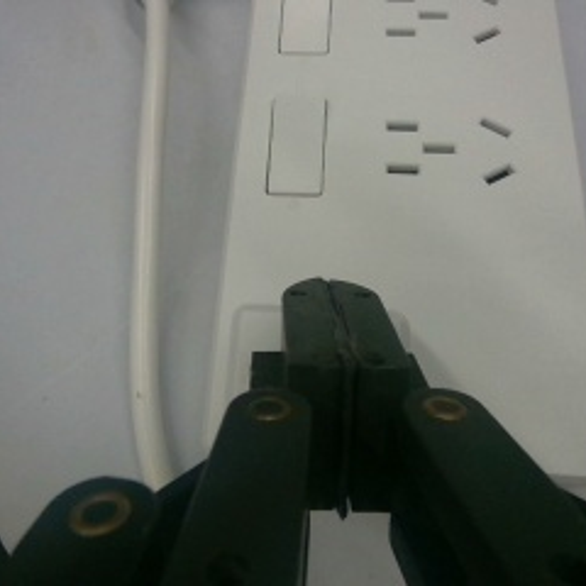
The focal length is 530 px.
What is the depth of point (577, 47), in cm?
17.0
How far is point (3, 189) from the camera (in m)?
0.163
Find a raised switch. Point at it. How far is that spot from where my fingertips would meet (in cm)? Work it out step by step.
Where the fingertips would meet: pixel (321, 323), depth ~ 11.2 cm
Raised switch: pixel (296, 147), depth ~ 13.3 cm
Forward = object depth - fingertip depth = 13.3 - 11.2 = 2.1 cm
Right of the fingertips ~ -0.5 cm
Down from the fingertips ~ -4.3 cm
Total distance = sqrt(forward**2 + right**2 + down**2) = sqrt(2.1**2 + (-0.5)**2 + (-4.3)**2) = 4.8 cm
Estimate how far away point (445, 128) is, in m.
0.133
